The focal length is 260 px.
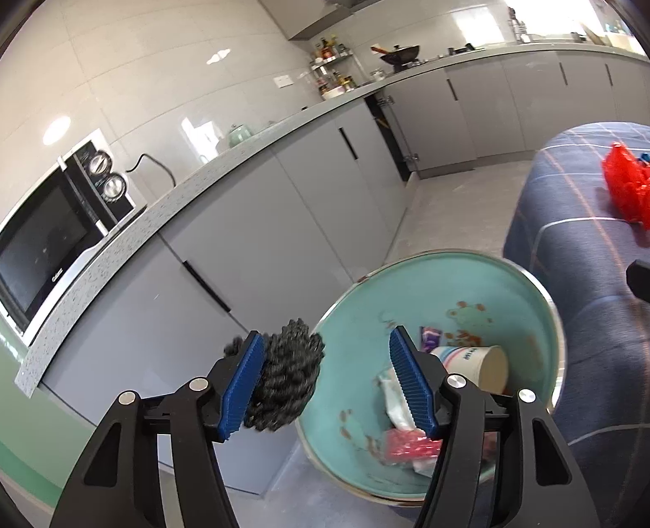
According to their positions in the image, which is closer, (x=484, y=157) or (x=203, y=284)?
(x=203, y=284)

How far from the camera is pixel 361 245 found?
1006 mm

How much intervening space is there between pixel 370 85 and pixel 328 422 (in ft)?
5.21

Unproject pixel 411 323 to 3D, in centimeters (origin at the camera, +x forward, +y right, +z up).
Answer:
(29.6, 10.4, -7.1)

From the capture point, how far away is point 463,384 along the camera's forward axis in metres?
0.07

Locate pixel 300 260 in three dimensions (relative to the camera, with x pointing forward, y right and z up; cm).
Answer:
(74.2, -7.1, 1.1)

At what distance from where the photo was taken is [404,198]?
1.41m

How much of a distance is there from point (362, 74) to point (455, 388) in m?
2.44

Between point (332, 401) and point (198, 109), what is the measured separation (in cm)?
140.5

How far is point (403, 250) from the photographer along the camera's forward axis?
125.3 centimetres

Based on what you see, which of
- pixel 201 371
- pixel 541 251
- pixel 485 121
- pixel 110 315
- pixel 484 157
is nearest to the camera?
pixel 541 251

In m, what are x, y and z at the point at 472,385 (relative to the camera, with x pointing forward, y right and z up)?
(0.068, 0.048, -0.039)

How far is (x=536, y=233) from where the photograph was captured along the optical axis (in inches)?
7.24

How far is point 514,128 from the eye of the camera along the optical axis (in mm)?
1160

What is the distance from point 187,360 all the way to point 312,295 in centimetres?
41.3

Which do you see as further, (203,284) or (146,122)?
(146,122)

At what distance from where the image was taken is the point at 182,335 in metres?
0.46

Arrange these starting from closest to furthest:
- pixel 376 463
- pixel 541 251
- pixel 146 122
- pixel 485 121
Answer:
pixel 541 251 < pixel 376 463 < pixel 146 122 < pixel 485 121

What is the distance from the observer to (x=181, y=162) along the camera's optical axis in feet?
3.29

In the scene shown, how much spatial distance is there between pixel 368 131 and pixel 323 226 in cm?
65.0

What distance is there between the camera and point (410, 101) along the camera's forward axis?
1.39m

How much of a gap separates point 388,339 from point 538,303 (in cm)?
18.8

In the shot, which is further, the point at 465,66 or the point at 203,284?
the point at 465,66
